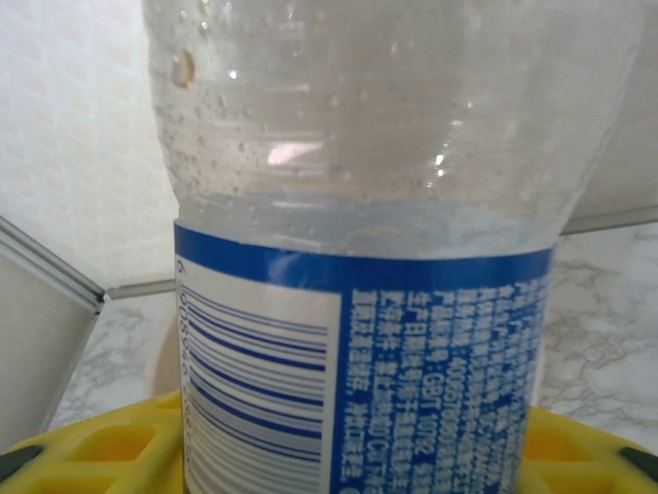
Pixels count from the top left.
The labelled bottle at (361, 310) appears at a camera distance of 0.035 m.
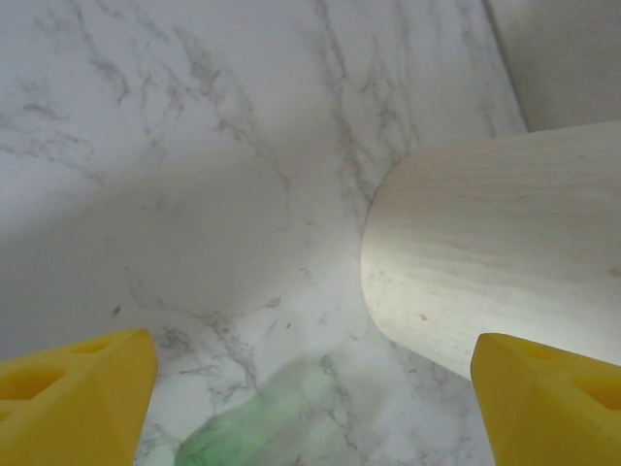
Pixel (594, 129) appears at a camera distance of 0.263 m.
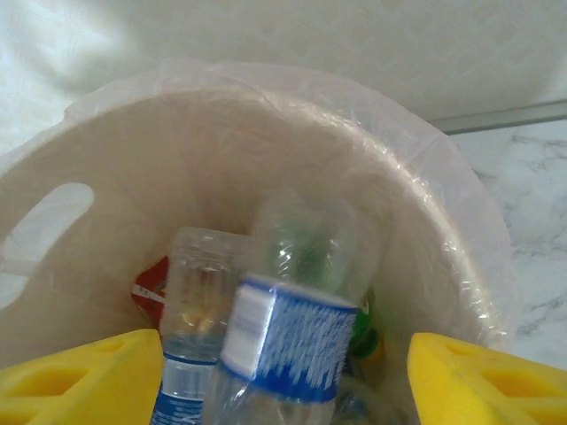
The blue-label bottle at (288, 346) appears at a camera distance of 0.141 m.
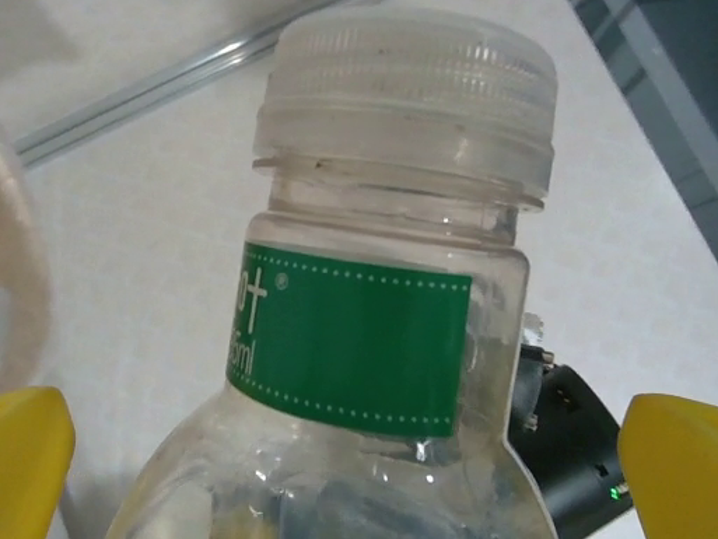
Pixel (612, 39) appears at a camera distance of 2.781 m.
